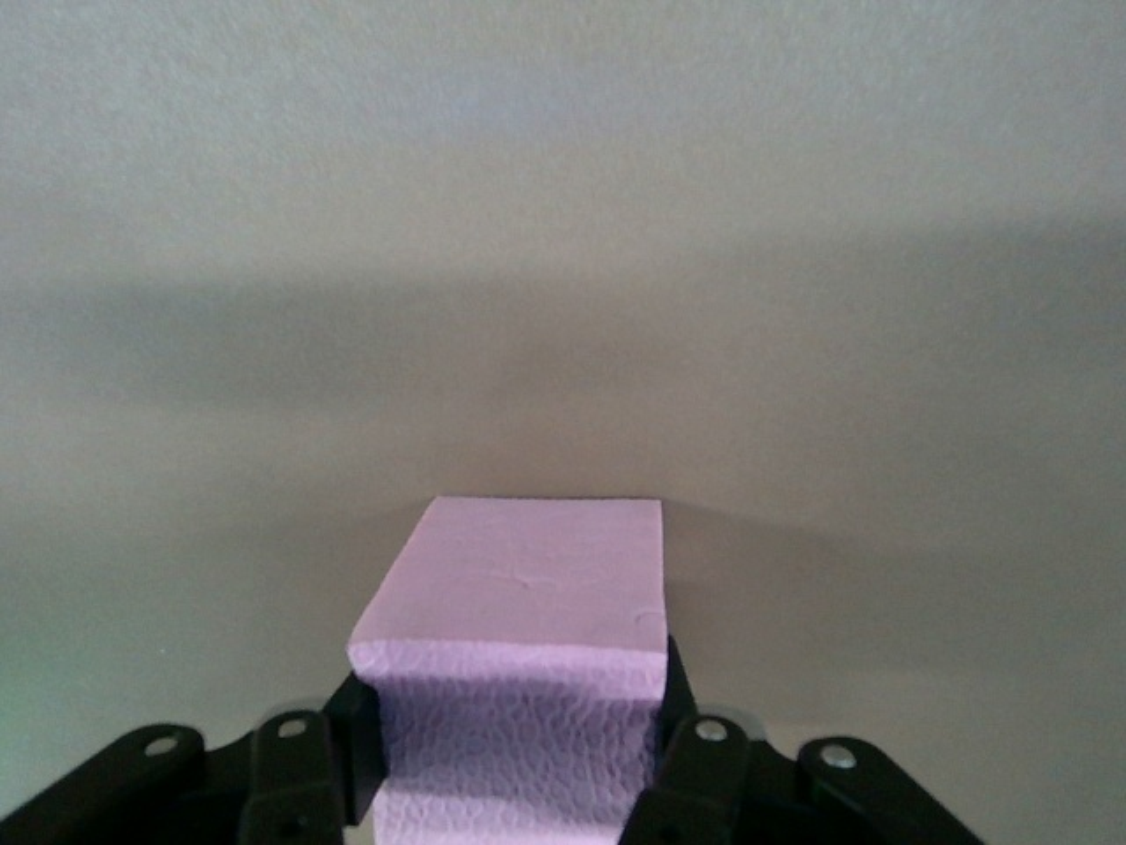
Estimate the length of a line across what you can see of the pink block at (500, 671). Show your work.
Actual span ~ 5.5 cm
Edge pixels: (356, 671), (664, 671)
Apparent span = 664 - 356 = 308 px
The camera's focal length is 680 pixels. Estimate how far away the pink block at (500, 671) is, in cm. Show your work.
Depth = focal length * actual span / apparent span = 680 * 5.5 / 308 = 12.1 cm
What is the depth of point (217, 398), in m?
0.17
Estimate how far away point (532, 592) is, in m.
0.13
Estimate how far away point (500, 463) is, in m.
0.17
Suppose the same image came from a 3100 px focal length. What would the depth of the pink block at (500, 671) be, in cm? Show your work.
Depth = focal length * actual span / apparent span = 3100 * 5.5 / 308 = 55.4 cm
